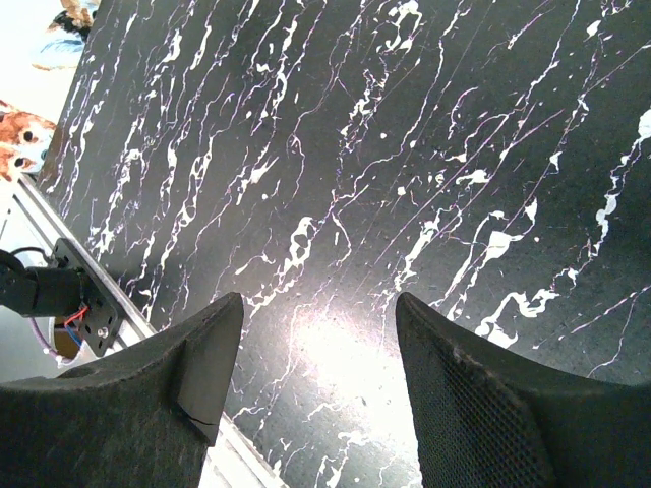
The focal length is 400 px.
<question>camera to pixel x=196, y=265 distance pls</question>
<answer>It's roughly 16.4 in from the lens.</answer>
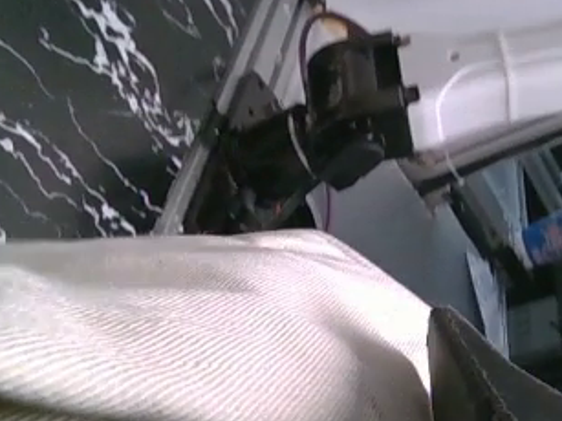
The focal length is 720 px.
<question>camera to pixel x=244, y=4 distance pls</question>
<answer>It's roughly 26.4 in from the lens.</answer>
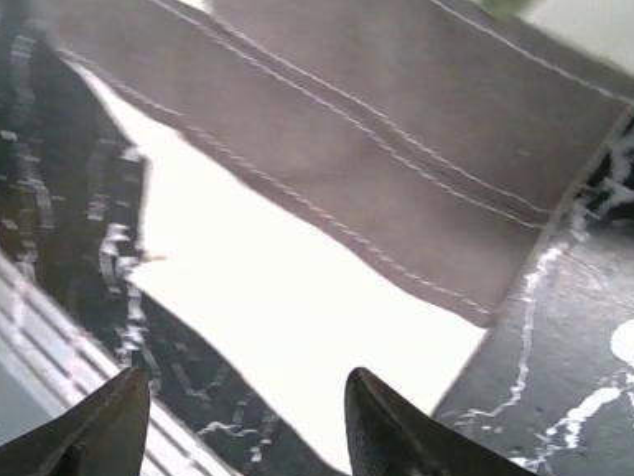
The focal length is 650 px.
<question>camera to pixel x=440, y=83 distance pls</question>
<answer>It's roughly 6.7 in from the lens.</answer>
